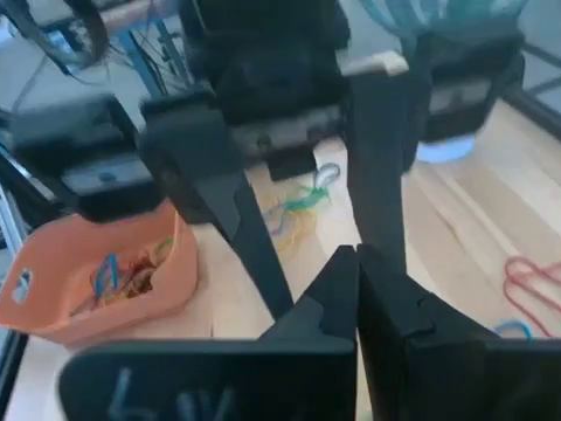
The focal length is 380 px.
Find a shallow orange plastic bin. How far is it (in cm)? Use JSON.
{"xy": [67, 247], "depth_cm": 48.8}
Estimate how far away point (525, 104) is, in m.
0.54
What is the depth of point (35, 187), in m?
0.56
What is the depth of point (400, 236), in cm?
12.2
